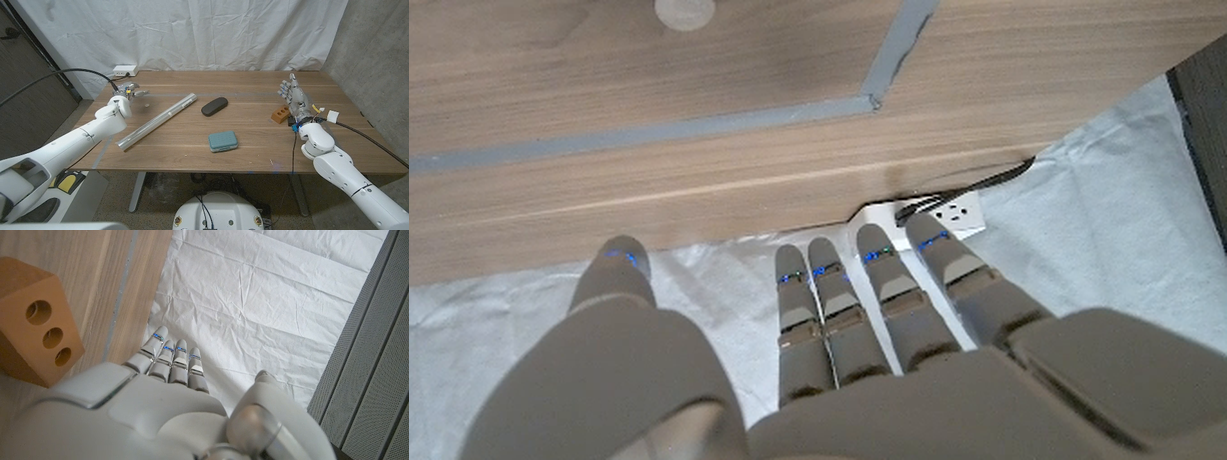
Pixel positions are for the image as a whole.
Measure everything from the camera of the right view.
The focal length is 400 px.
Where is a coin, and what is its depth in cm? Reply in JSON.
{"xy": [684, 3], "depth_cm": 15.8}
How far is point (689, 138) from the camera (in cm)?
25.8
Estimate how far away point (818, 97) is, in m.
0.24
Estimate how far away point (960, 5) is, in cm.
18.5
